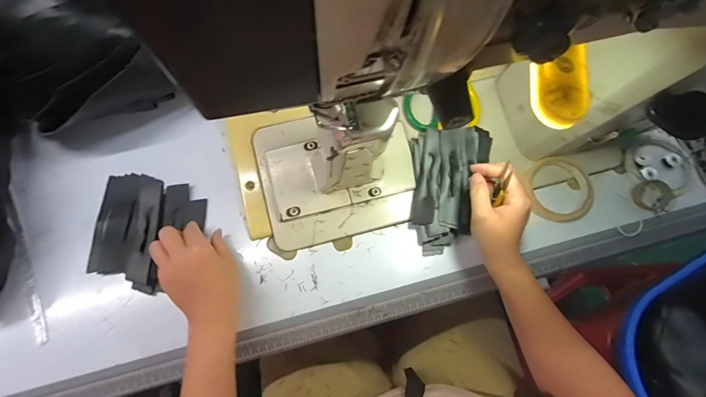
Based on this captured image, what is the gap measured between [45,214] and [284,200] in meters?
0.322

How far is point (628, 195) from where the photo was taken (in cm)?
50.1

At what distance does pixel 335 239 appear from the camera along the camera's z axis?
1.567 ft

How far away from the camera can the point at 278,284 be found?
45.7 centimetres

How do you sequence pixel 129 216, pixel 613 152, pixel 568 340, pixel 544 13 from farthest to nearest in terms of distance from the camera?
pixel 613 152, pixel 129 216, pixel 568 340, pixel 544 13

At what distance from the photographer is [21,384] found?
16.13 inches

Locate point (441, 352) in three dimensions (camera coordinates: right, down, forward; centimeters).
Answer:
(13.8, 24.2, 56.2)

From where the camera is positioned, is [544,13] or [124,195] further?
[124,195]

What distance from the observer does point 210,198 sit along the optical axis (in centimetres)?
49.2

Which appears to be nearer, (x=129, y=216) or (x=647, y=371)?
(x=129, y=216)

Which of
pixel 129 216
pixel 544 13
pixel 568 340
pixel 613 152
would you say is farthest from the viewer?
pixel 613 152

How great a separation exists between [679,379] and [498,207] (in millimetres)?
400

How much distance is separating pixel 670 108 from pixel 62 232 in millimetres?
690

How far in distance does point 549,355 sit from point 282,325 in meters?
0.312

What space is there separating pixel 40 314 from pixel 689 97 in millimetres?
724

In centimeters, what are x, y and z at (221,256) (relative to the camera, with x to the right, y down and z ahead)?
(-15.3, 6.7, 41.5)

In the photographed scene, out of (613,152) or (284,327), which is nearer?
(284,327)

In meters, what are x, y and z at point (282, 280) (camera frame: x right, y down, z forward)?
(-0.090, 0.105, 0.459)

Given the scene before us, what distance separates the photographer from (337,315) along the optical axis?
45.5 centimetres

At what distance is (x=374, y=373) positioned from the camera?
1.900 feet

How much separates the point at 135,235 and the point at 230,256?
13.4 centimetres

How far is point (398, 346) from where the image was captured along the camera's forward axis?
0.780m

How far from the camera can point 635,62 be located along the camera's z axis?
318 mm
